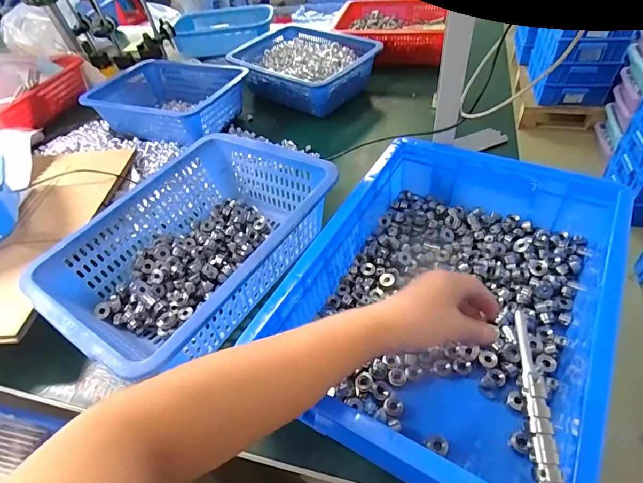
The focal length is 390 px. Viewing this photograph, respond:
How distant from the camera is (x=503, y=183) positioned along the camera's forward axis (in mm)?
553

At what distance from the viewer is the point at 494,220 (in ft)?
1.865

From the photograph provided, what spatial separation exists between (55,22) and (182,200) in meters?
0.711

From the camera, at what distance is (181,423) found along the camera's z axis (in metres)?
0.274

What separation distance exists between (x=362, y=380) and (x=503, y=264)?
24.5 cm

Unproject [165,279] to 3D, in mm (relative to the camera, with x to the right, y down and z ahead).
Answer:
(-222, 53, 553)

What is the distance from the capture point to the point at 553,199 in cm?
52.4

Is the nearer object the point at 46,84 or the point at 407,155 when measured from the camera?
the point at 407,155

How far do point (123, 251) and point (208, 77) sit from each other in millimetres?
626

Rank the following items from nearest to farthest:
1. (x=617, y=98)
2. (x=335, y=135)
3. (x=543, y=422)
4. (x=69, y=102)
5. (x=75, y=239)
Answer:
(x=543, y=422), (x=75, y=239), (x=335, y=135), (x=69, y=102), (x=617, y=98)

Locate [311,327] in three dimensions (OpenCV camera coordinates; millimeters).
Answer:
(-9, 71, 325)

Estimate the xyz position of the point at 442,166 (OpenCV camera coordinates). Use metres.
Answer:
(0.179, -0.110, 0.574)

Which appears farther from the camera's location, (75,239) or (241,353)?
(75,239)

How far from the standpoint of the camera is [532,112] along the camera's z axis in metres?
2.067

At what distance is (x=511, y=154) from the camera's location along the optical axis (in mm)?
731

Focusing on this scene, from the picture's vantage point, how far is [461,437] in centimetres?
39.7

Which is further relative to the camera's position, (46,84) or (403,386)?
(46,84)

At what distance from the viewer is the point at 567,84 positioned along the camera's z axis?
1923mm

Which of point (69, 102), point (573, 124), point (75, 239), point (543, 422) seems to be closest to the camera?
point (543, 422)

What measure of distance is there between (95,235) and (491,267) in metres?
0.541

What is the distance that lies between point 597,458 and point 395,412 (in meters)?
0.180

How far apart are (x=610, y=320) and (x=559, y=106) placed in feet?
6.868

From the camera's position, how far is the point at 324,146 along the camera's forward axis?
0.801 m
